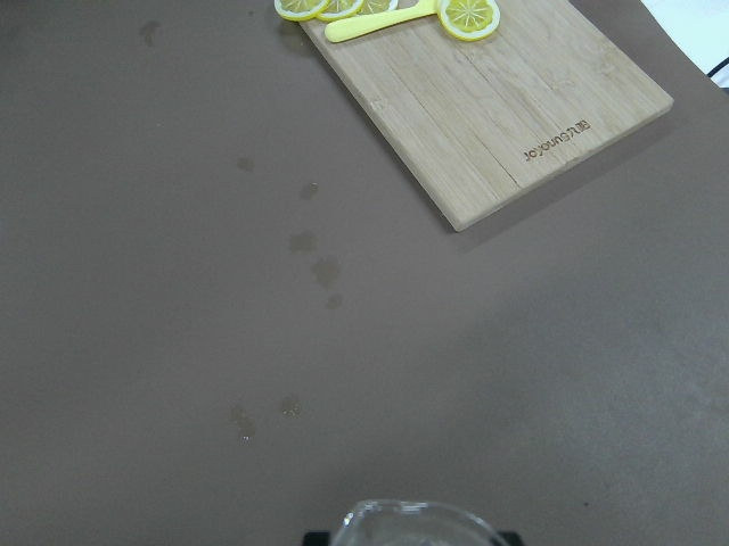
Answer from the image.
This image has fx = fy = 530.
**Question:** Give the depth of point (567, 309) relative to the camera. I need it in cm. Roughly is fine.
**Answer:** 42

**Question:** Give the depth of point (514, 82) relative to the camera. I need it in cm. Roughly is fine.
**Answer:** 49

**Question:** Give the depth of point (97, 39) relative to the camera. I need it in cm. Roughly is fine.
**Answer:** 56

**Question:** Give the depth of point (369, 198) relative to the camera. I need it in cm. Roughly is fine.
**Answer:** 47

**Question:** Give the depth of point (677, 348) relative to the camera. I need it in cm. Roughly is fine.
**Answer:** 41

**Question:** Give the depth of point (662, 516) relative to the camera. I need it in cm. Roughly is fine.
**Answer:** 37

